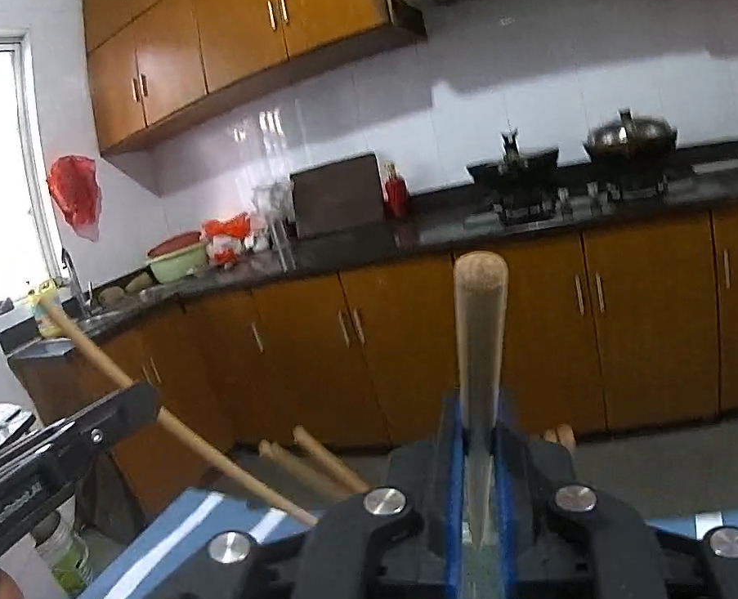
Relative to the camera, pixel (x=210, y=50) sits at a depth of 1.77 m.
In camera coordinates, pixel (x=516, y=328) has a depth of 1.45 m.
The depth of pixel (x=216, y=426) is 2.03 m.
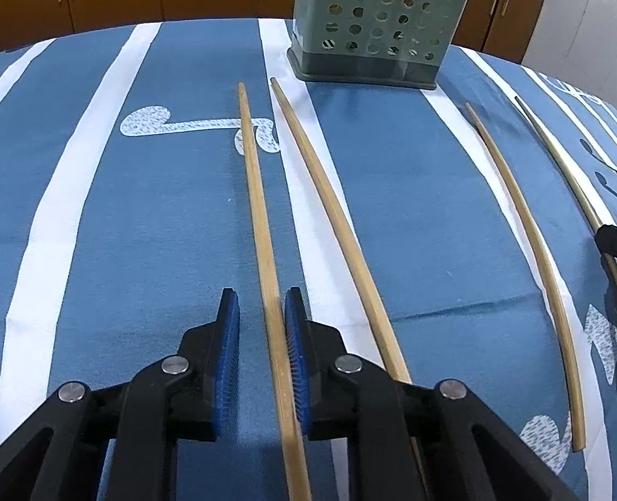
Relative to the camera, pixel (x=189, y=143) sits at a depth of 0.18 m.
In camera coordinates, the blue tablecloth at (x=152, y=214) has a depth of 0.15 m.
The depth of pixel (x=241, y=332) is 0.13 m.
